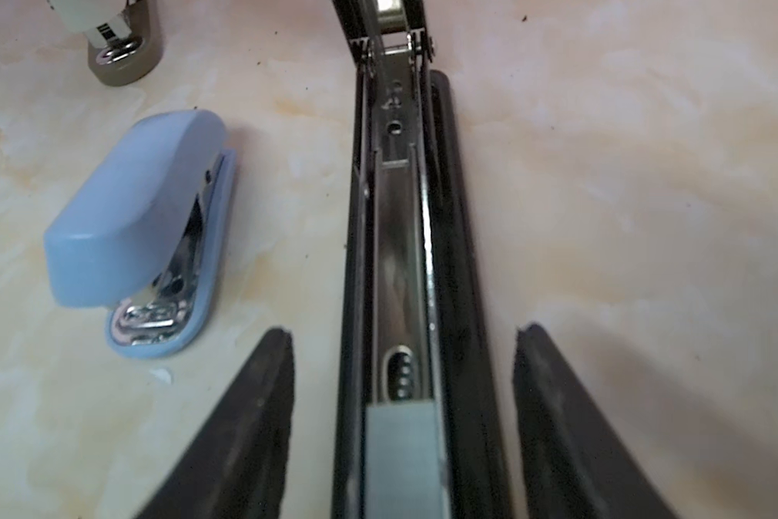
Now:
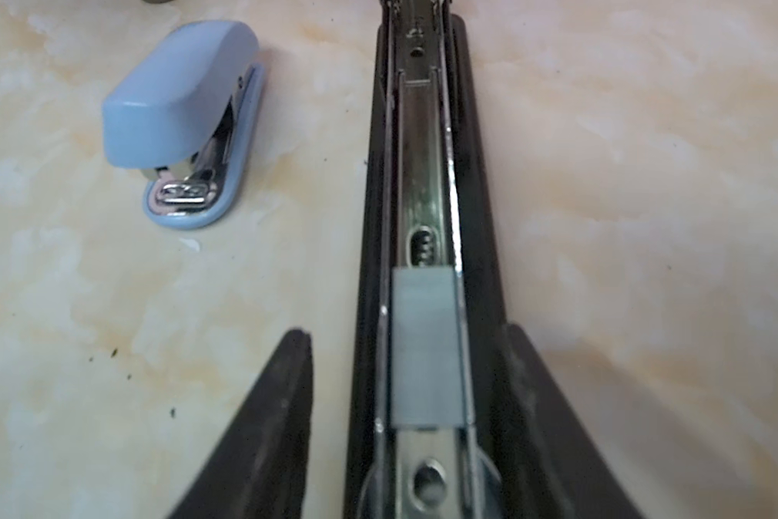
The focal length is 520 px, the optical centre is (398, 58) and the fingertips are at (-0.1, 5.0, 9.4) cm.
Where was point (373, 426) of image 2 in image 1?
out of view
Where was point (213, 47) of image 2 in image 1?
[172, 148]
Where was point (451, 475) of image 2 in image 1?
out of view
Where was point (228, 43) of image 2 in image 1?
[189, 140]
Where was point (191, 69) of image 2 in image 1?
[146, 180]
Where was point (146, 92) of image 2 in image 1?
[94, 220]
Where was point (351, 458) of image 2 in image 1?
out of view
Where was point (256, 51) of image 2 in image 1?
[224, 136]
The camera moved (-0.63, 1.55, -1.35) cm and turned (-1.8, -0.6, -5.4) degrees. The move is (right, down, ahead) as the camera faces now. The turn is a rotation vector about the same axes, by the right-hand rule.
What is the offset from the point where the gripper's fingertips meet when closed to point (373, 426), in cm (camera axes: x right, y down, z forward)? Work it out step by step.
Match in image 1: out of view, so can't triangulate
Depth by eye ~ 8.2 cm
Right of the camera ~ -0.4 cm
Down from the camera ~ 5.5 cm
From the fingertips = (right, down, depth) - fingertips = (-0.4, 5.5, 8.2) - (-0.1, 5.0, 9.4) = (-0.3, 0.5, -1.2) cm
Between the fingers? yes
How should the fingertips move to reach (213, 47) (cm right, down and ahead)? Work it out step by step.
Match in image 1: (172, 148)
Lens distortion: small, but non-square pixels can throw off triangulation
Depth by eye ~ 15.3 cm
Right of the camera = (x - centre x) * depth / focal length = (213 - 398) * 15.3 / 520 = -5.4 cm
Down from the camera = (y - centre y) * depth / focal length = (47 - 58) * 15.3 / 520 = -0.3 cm
From the fingertips = (right, down, depth) - fingertips = (-5.4, -0.3, 15.3) - (-0.1, 5.0, 9.4) = (-5.3, -5.3, 5.9) cm
Between the fingers? no
